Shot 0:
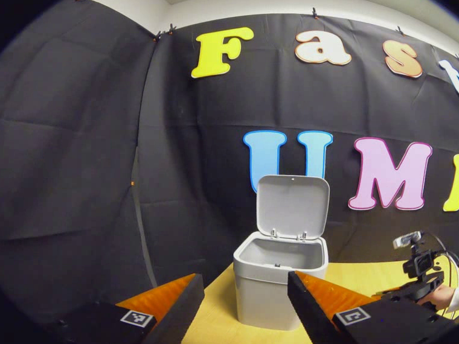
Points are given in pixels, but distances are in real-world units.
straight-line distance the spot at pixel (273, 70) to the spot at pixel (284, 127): 28 centimetres.
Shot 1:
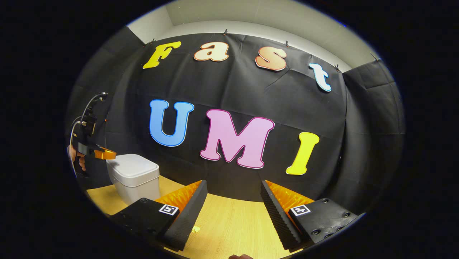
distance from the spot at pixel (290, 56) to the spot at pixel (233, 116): 65 centimetres.
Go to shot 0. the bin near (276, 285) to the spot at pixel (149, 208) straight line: 66 centimetres.
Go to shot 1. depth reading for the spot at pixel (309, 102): 55 centimetres.
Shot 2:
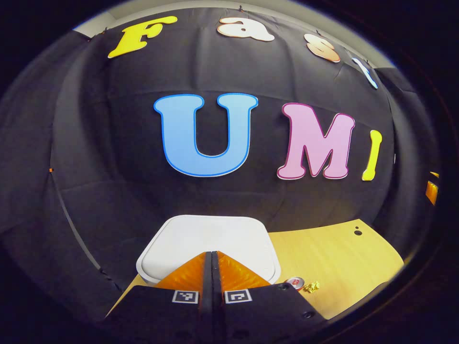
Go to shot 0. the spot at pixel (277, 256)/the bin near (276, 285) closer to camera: The bin near (276, 285).
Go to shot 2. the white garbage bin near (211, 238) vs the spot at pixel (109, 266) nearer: The white garbage bin near (211, 238).
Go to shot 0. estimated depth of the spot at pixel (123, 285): 64 centimetres.
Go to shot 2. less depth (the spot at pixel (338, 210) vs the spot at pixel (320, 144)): The spot at pixel (320, 144).
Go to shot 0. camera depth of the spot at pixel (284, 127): 68 centimetres.
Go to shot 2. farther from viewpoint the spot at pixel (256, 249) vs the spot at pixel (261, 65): The spot at pixel (261, 65).
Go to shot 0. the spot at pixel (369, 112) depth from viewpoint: 56 centimetres.
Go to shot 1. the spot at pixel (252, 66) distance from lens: 57 centimetres.
